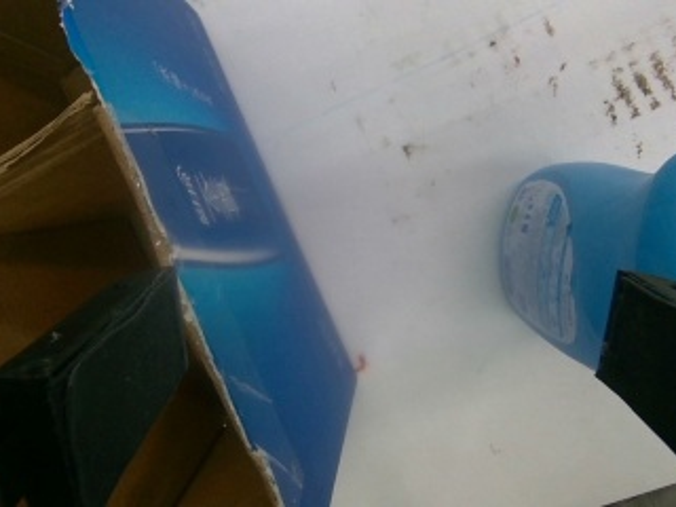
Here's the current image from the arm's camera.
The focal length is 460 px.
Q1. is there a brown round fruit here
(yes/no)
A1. No

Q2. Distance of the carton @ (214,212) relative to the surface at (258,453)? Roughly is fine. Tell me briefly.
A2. Close to 8cm.

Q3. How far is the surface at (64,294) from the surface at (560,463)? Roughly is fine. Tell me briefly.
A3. The distance is about 30cm.

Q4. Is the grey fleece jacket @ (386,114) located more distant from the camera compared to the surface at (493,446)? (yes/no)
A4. I can't answer that: there isn't a grey fleece jacket in the photo.

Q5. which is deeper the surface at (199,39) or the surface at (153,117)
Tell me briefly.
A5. The surface at (199,39), it's more distant.

